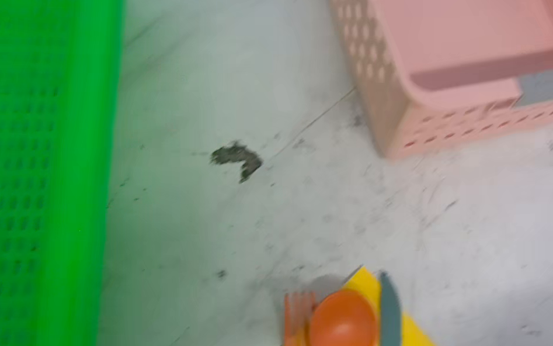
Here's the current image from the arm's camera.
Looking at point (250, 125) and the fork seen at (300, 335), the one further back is point (250, 125).
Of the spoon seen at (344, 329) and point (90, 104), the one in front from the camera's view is point (90, 104).
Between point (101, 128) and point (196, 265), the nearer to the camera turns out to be point (101, 128).
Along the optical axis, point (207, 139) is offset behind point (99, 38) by 0.094 metres.
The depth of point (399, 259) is 0.243 metres.
